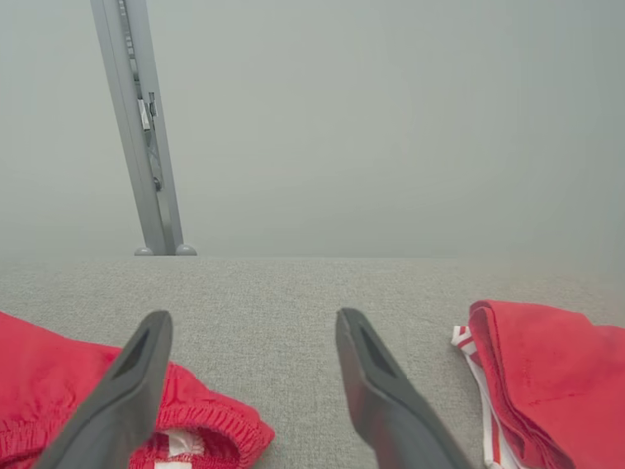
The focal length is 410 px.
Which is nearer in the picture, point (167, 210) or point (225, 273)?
point (225, 273)

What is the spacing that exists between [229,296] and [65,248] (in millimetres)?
536

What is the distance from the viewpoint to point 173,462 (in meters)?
0.177

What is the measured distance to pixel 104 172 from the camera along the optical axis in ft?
2.128

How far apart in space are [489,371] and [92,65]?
2.079 ft

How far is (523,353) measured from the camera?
0.774 ft

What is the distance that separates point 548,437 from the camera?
0.191m

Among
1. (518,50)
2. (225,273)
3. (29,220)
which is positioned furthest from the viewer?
(29,220)

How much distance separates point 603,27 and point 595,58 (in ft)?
0.115

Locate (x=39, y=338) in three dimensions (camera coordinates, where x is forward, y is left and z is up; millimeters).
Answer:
(223, 167, -63)

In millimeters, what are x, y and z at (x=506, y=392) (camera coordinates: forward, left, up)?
(219, -100, -83)

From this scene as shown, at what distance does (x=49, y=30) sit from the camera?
0.562 metres

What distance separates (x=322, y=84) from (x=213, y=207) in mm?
255

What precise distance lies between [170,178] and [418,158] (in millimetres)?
389

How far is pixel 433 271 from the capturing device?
406mm

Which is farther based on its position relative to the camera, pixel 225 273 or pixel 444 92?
pixel 444 92

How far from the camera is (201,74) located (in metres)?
0.603

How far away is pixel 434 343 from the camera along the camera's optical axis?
0.965 ft

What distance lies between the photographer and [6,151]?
2.062 feet

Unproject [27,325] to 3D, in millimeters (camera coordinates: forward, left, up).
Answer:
(237, 186, -58)

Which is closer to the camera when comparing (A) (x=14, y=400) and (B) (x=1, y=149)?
(A) (x=14, y=400)

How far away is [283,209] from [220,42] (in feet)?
0.849

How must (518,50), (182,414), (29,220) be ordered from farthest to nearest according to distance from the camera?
1. (29,220)
2. (518,50)
3. (182,414)
